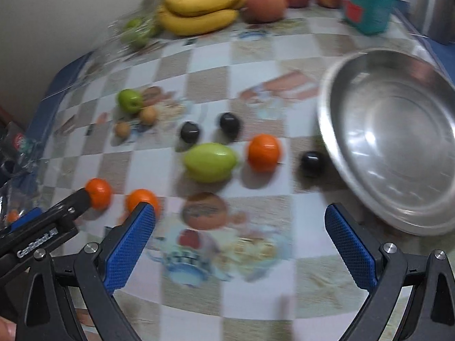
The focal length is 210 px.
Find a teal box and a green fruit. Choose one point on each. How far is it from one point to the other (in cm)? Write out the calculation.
Teal box: at (368, 14), depth ≈ 23.1 cm
Green fruit: at (208, 162), depth ≈ 18.8 cm
Gap across the image ≈ 32.2 cm
Depth gap = 23.1 - 18.8 = 4.3 cm
Straight-line distance = √(gap across the image² + depth gap²) = √(32.2² + 4.3²) = 32.5 cm
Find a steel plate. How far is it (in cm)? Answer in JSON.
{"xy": [402, 139], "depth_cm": 18.4}
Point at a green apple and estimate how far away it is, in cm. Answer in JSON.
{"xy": [129, 99], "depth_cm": 26.5}
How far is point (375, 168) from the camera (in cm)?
17.9
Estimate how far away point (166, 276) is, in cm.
17.3
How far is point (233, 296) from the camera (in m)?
0.154
